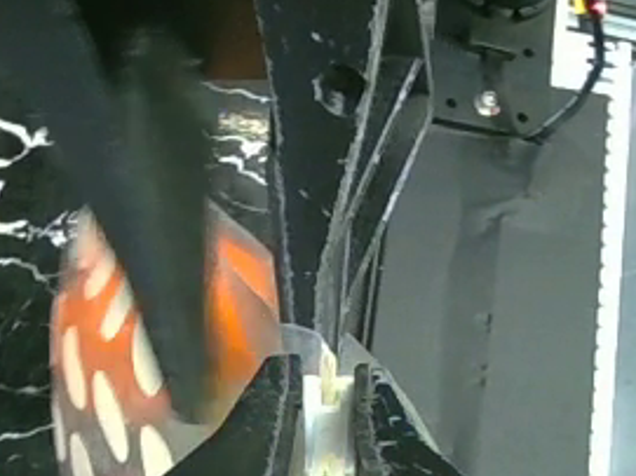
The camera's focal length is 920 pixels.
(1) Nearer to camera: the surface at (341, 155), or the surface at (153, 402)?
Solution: surface at (341, 155)
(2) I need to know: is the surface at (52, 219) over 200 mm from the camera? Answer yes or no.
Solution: yes
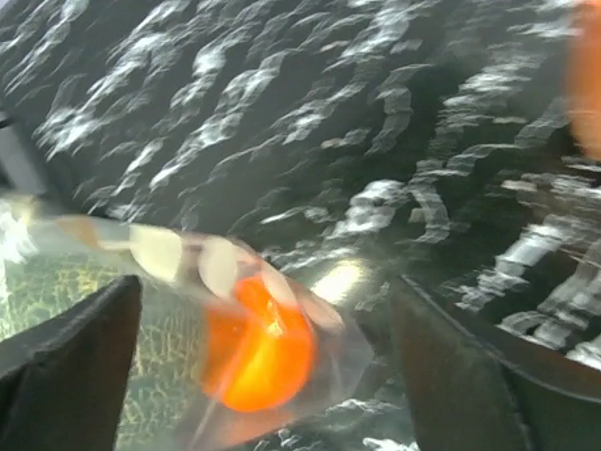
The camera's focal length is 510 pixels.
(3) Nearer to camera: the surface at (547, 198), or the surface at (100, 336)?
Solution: surface at (100, 336)
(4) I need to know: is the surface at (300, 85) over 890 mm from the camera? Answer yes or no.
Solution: no
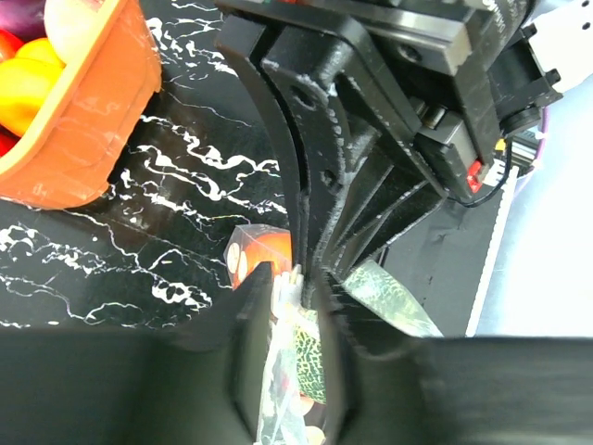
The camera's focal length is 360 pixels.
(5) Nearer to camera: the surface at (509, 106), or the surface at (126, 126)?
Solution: surface at (509, 106)
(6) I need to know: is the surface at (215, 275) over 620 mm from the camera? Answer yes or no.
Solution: no
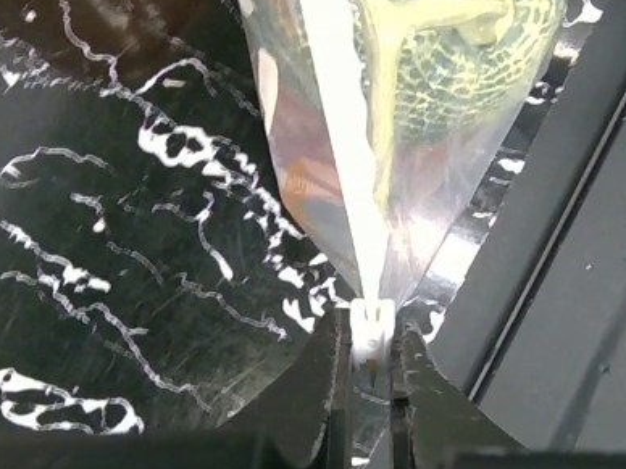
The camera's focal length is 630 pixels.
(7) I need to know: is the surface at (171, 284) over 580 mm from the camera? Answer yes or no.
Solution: no
